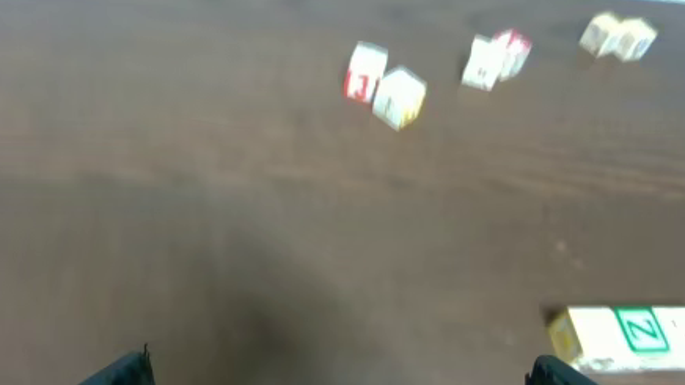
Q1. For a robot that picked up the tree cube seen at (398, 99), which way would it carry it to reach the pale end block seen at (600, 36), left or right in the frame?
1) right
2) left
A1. 1)

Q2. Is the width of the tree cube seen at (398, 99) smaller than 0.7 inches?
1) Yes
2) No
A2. 2)

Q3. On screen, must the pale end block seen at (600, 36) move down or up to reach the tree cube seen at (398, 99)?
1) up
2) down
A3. 2)

